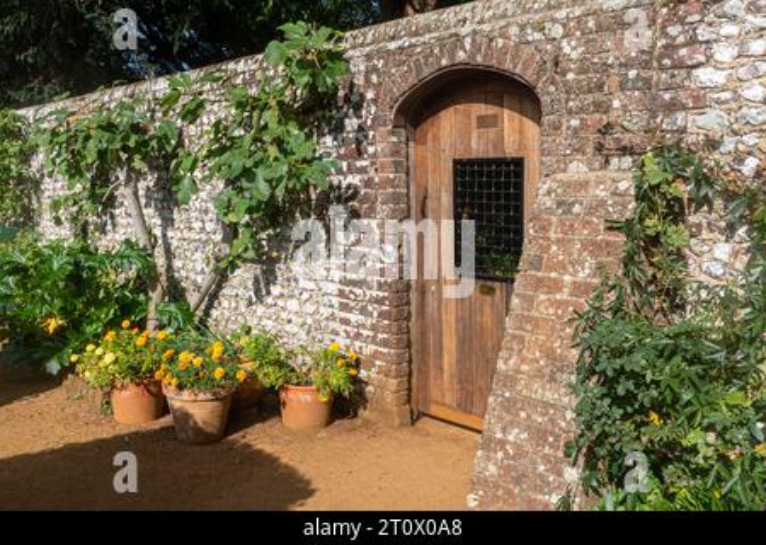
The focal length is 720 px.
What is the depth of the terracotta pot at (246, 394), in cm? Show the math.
Edge pixels: (234, 392), (265, 392)
True size ≈ 25.7 cm
Size in pixels = 265 − 234 = 31 px
Distance = focal length × true size ÷ size in pixels = 720 × 25.7 ÷ 31 = 596.9 cm
